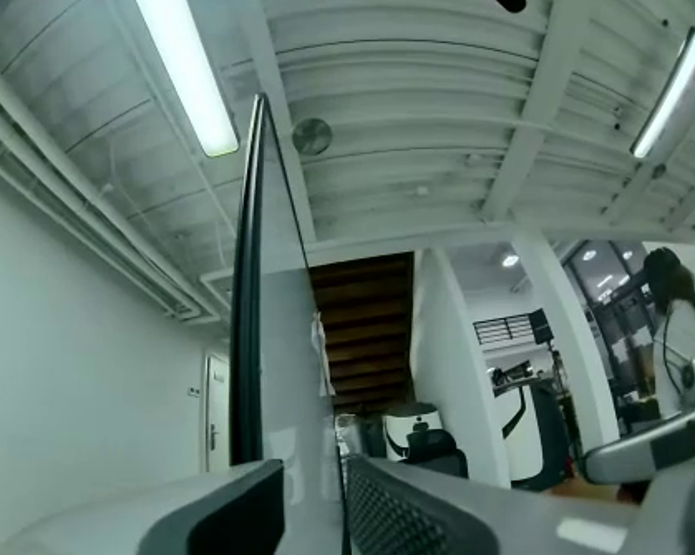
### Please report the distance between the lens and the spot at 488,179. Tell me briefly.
6.9 feet from the camera.

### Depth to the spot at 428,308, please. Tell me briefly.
8.3 feet.

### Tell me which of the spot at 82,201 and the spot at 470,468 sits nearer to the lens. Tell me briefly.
The spot at 82,201 is nearer.

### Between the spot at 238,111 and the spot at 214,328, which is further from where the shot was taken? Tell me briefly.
The more distant is the spot at 214,328.

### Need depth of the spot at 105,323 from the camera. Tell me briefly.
Close to 4.5 feet.

